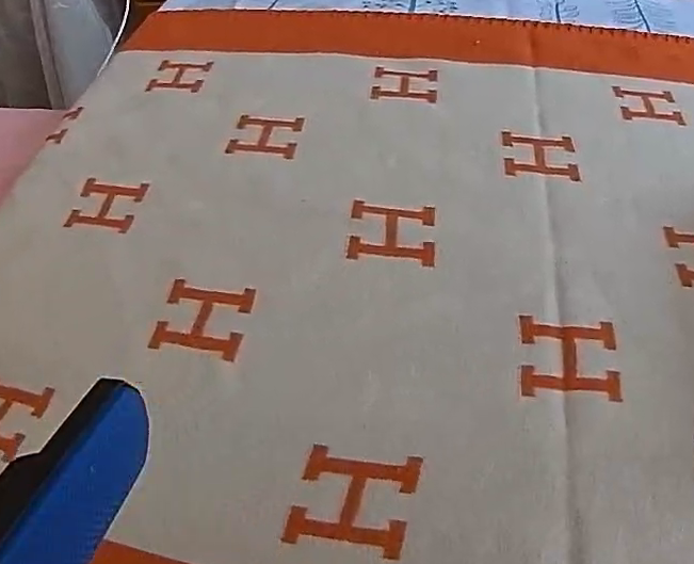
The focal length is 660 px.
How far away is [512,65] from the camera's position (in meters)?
0.457

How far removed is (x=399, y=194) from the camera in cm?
36.7

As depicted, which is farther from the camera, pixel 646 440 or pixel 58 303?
pixel 58 303

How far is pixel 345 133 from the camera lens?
0.410 m

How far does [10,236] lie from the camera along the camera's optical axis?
368 mm

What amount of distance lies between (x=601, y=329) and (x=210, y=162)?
0.251 metres

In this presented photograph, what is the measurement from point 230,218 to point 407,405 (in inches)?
6.08

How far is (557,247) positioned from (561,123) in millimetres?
116

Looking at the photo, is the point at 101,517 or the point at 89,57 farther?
the point at 89,57

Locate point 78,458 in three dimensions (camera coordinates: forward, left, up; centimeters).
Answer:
(9.3, 4.1, -2.8)

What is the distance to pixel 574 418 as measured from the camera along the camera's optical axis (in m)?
0.264

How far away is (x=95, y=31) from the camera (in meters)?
1.247

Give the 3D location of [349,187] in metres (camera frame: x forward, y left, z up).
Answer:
(0.375, -0.001, 0.054)

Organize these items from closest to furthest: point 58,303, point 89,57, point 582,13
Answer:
point 58,303
point 582,13
point 89,57

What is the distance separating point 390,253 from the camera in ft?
1.108

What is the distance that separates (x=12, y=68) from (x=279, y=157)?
1195mm

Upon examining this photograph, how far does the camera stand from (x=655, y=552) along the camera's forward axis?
219 millimetres

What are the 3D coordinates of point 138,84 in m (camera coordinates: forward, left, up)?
(0.473, 0.164, 0.148)

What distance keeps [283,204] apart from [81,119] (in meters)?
0.192

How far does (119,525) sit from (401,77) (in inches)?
13.71

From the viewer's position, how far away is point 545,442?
0.848 feet

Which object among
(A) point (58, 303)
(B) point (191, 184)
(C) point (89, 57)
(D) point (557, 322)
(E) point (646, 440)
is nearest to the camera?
(E) point (646, 440)

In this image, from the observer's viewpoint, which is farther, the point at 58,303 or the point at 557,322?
the point at 58,303
